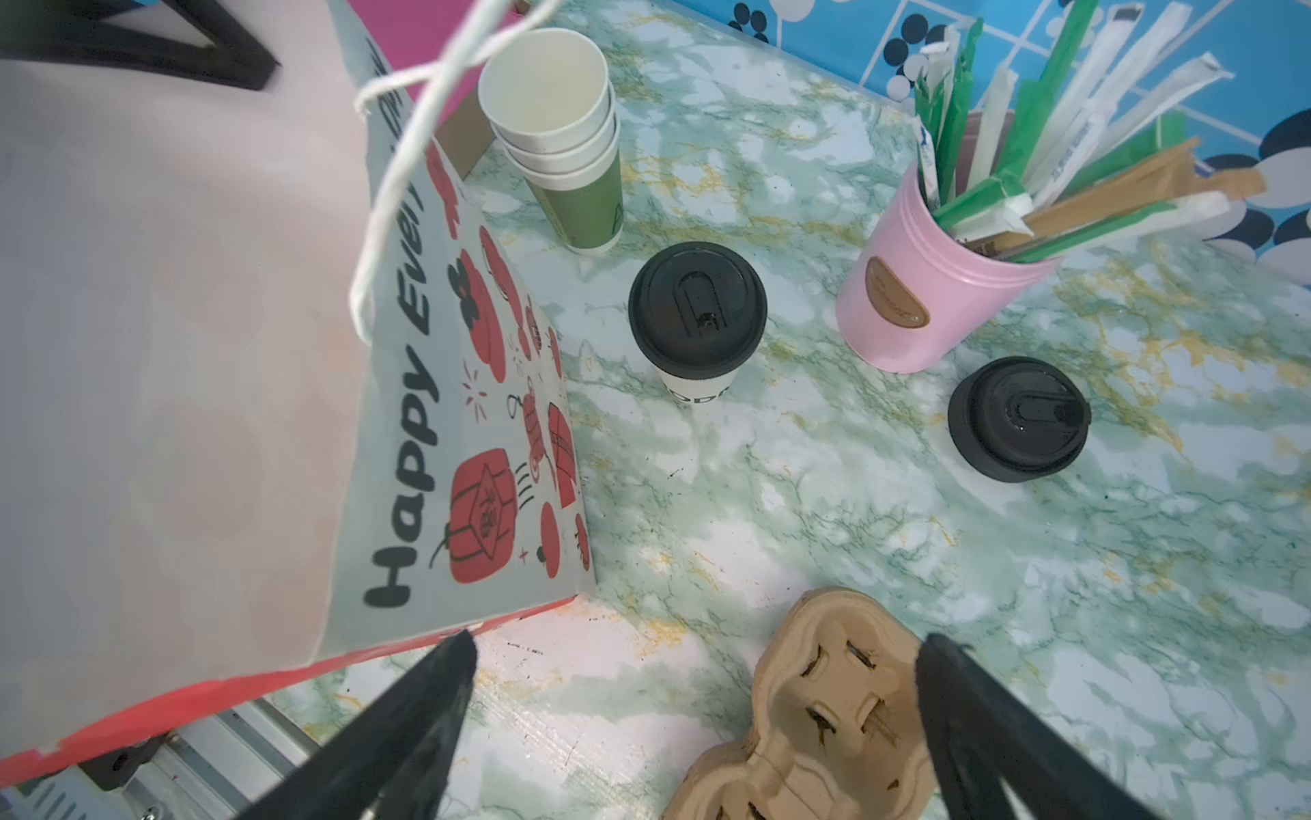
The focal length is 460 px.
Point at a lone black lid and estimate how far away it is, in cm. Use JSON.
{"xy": [1019, 419], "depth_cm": 34.8}
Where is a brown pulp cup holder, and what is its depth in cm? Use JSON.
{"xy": [816, 709], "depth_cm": 28.8}
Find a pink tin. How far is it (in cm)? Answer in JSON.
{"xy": [915, 298], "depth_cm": 29.8}
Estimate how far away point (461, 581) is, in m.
0.14
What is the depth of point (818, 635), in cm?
28.4
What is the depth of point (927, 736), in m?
0.09
